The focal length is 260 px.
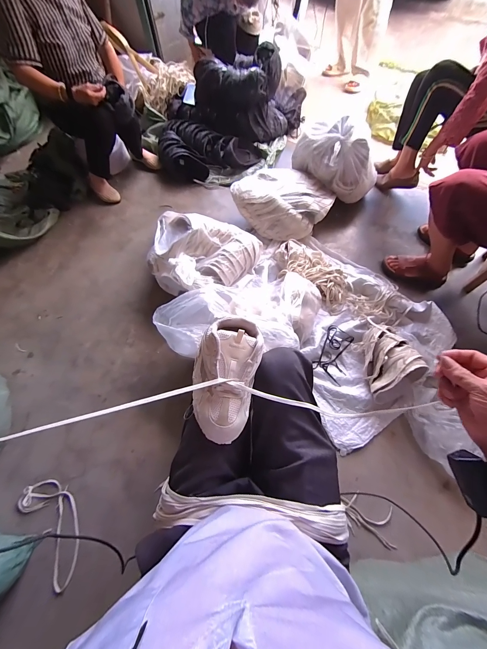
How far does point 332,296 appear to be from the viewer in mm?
1120

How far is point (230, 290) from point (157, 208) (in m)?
0.807

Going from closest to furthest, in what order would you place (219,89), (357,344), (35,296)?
(357,344) < (35,296) < (219,89)

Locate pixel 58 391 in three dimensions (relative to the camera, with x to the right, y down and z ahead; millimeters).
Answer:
(-732, 267, 1021)

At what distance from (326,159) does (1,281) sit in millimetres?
1602

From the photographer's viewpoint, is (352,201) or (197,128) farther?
(197,128)

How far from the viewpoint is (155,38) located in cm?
174.5

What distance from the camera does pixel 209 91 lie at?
146.4cm

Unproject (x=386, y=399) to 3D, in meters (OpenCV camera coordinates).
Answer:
(0.559, 0.292, 1.007)

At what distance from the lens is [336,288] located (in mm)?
1113

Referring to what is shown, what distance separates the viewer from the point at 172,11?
1.708 m

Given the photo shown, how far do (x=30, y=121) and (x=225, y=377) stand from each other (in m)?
2.210

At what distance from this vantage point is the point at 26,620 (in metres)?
0.722

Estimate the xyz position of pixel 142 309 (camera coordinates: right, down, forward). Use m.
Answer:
(-0.446, -0.064, 1.134)

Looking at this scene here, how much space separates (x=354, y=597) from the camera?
356mm

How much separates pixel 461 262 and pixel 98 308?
68.43 inches

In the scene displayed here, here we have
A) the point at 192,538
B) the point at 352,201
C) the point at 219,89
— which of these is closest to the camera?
the point at 192,538

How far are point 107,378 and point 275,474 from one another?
81.2 cm

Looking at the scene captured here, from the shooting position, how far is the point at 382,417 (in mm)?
940

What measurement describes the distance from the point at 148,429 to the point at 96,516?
0.296 metres

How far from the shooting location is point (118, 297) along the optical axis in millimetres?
1205

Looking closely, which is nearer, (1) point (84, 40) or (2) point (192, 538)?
(2) point (192, 538)

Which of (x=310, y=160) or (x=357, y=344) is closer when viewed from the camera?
(x=357, y=344)
